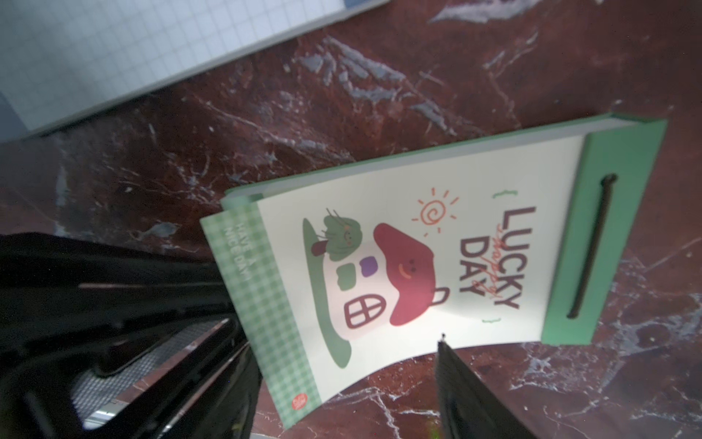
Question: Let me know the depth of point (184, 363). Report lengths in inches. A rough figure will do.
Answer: 3 inches

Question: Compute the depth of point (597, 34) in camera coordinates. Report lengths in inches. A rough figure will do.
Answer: 3 inches

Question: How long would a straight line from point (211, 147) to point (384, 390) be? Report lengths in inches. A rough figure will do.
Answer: 7 inches

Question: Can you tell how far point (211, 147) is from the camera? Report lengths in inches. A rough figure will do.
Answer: 4 inches

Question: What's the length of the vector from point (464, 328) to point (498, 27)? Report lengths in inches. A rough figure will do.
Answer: 4 inches

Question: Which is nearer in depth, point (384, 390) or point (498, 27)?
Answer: point (498, 27)

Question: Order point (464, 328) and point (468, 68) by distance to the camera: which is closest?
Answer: point (468, 68)

